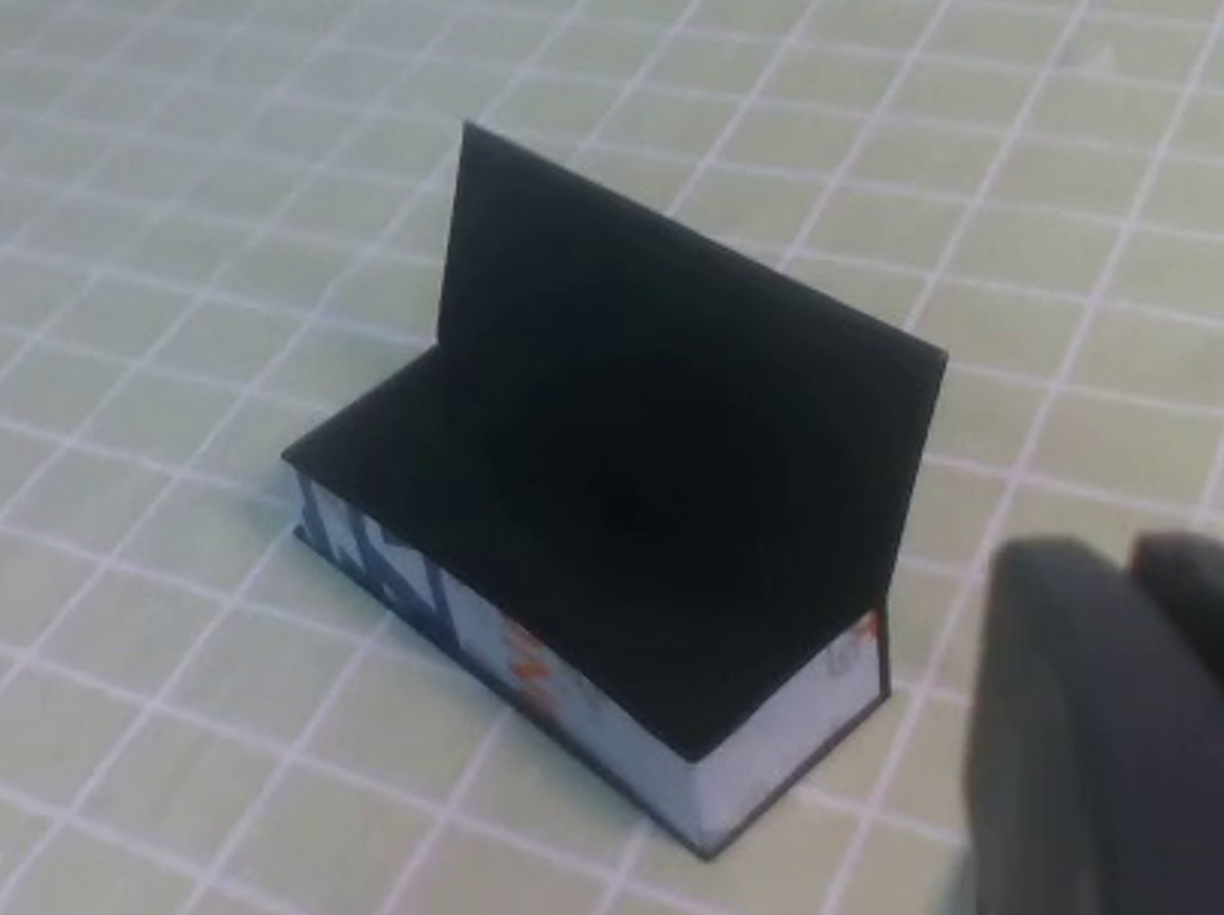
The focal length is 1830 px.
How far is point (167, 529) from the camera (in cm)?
56.2
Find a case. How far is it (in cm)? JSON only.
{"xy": [630, 493], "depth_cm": 48.4}
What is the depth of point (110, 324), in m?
0.650
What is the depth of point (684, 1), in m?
0.737
